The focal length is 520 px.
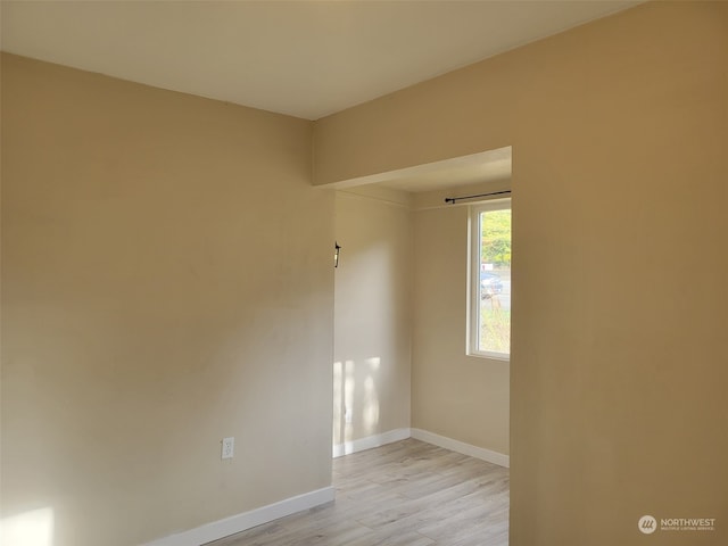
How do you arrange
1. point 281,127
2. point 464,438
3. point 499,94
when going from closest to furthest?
point 499,94 → point 281,127 → point 464,438

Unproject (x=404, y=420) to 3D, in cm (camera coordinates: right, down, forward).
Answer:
(38, 137, 481)

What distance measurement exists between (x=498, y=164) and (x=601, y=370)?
204 cm

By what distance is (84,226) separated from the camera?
8.02ft

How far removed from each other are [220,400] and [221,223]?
0.99 meters

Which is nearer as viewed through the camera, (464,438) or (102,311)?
(102,311)

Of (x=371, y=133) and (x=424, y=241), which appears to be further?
(x=424, y=241)

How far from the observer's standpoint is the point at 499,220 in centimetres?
427

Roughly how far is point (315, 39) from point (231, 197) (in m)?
1.14

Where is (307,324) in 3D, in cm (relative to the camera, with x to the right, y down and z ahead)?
(-35, 33, 325)

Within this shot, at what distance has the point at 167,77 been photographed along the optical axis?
254 cm

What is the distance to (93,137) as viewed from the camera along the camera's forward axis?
2.47 meters

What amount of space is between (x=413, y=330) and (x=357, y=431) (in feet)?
3.51

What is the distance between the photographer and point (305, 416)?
323 cm

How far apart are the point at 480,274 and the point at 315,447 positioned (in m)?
2.02

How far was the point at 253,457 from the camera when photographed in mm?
3010

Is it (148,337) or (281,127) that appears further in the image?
(281,127)

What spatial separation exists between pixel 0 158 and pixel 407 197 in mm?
3276

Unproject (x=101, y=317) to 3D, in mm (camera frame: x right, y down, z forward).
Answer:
(-1264, 217, 2492)

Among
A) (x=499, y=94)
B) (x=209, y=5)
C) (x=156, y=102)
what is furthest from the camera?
(x=156, y=102)

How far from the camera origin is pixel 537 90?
2107 mm

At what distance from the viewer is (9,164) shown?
2256 mm

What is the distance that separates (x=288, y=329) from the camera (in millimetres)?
3162
